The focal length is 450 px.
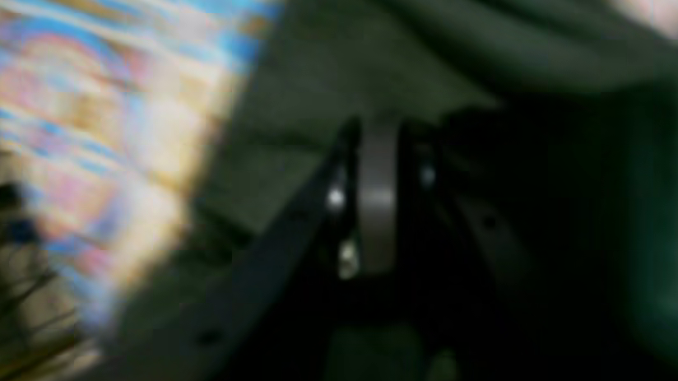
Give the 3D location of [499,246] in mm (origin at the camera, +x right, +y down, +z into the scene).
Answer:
(27, 9, 74)

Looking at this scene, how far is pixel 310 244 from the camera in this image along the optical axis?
8.0cm

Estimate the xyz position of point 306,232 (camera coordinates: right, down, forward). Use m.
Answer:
(-0.005, 0.007, 0.082)

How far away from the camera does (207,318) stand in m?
0.064

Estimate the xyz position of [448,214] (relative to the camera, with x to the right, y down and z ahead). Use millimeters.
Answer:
(21, 5, 86)

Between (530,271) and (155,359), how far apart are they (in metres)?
0.053

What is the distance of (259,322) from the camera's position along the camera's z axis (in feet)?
0.205

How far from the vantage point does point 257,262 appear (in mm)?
75

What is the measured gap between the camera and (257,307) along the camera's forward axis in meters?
0.065

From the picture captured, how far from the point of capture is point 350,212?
94 millimetres

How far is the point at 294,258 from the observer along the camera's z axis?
0.076 metres

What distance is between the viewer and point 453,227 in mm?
84

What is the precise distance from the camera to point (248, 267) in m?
0.074
